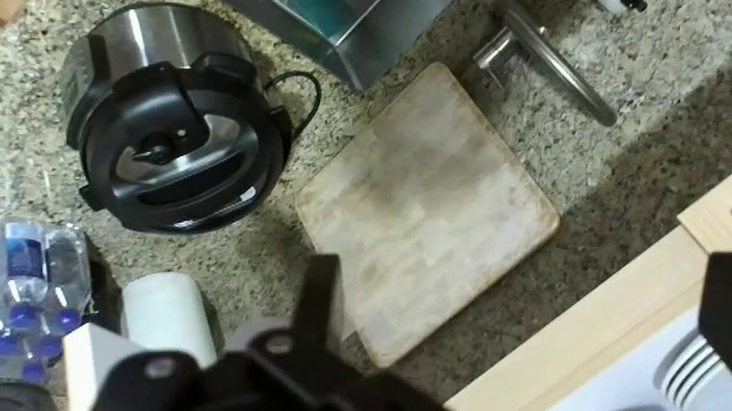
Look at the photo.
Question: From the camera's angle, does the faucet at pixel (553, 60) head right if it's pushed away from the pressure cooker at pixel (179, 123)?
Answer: Yes

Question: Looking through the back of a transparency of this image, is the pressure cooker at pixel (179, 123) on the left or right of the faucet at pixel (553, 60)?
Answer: Right

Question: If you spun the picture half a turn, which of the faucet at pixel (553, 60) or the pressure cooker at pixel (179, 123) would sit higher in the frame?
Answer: The pressure cooker

